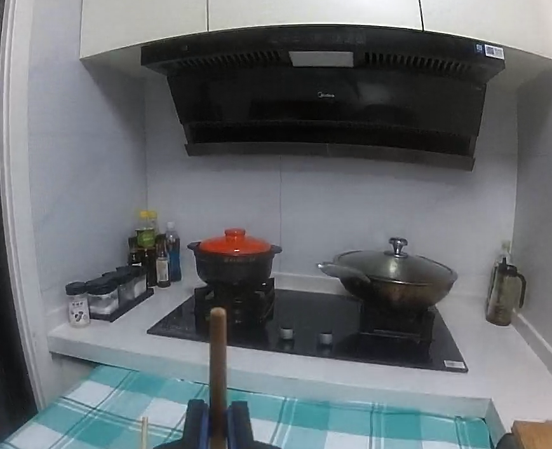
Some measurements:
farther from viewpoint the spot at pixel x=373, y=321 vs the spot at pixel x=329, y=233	the spot at pixel x=329, y=233
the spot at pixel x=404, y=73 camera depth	93.7 centimetres
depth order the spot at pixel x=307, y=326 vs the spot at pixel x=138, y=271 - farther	the spot at pixel x=138, y=271
